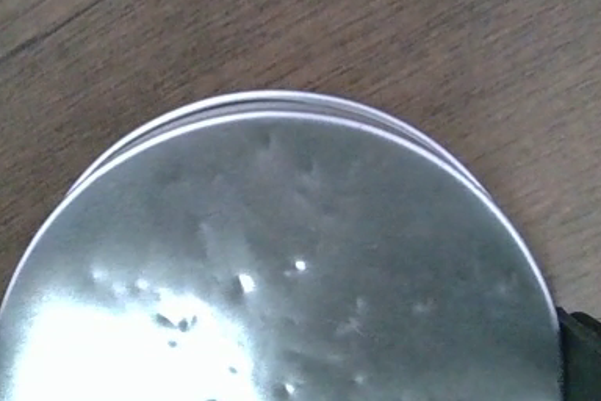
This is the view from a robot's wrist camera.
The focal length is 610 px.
The gap between the jaw tips and the round silver lid at pixel column 276, row 271 is about 2.2 cm.
